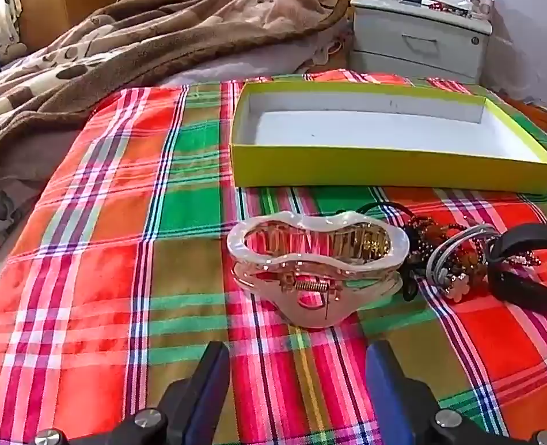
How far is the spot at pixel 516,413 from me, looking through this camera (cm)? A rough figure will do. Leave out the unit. 12
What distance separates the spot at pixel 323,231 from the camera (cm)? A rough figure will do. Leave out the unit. 18
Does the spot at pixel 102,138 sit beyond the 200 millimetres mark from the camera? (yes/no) yes
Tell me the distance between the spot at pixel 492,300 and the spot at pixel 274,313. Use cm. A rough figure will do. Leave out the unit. 13
